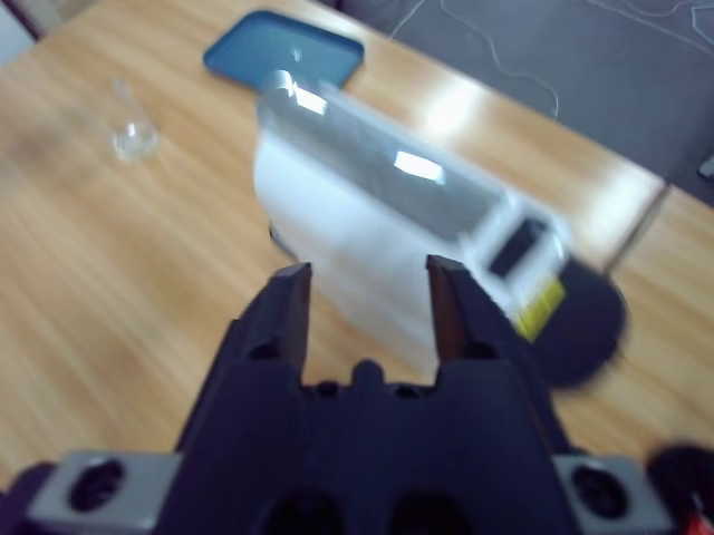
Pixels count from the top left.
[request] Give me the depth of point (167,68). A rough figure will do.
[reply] about 55 cm
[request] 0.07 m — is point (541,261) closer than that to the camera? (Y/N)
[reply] N
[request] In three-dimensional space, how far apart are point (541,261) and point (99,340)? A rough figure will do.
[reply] about 46 cm
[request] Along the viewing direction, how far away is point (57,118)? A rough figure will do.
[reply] about 51 cm
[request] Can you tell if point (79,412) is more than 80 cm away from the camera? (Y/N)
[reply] N
